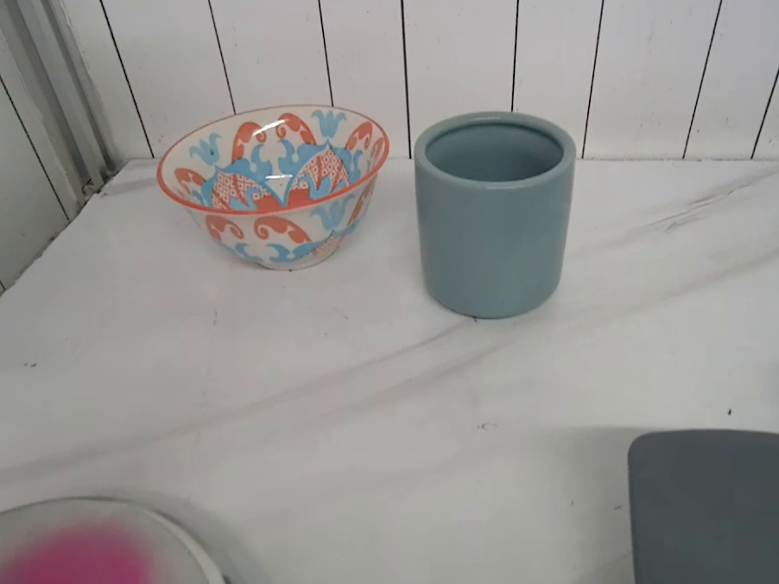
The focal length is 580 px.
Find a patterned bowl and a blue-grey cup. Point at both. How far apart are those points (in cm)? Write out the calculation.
Patterned bowl: at (272, 174), depth ≈ 34.8 cm
Blue-grey cup: at (490, 160), depth ≈ 29.1 cm
Offset in the image plane ≈ 12.5 cm
Depth offset = 34.8 − 29.1 = 5.7 cm
Distance = √(offset in the image plane² + depth offset²) = √(12.5² + 5.7²) = 13.7 cm
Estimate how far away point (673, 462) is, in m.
0.177
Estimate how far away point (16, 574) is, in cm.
17.4
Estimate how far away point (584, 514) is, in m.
0.207
